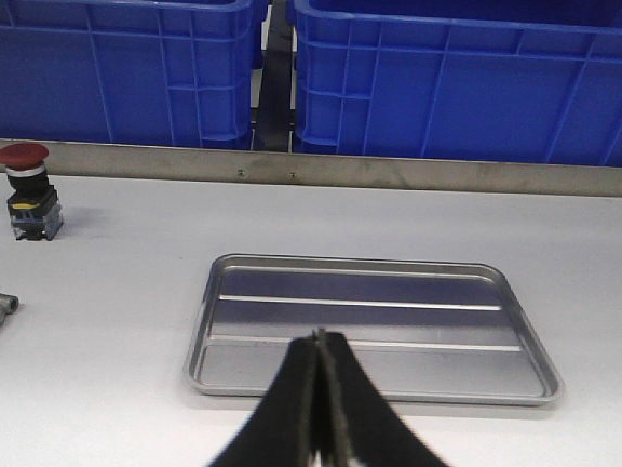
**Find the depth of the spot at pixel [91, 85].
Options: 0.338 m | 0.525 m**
0.525 m

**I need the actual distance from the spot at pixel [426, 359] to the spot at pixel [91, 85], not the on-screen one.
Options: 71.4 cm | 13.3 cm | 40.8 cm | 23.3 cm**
40.8 cm

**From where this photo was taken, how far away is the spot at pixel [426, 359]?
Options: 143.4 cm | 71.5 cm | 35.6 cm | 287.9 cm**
35.6 cm

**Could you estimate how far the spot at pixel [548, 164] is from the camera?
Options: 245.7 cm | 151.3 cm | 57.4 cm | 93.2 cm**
57.4 cm

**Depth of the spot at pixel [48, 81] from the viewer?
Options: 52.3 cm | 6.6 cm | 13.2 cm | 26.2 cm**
52.3 cm

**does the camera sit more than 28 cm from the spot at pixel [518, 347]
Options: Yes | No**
Yes

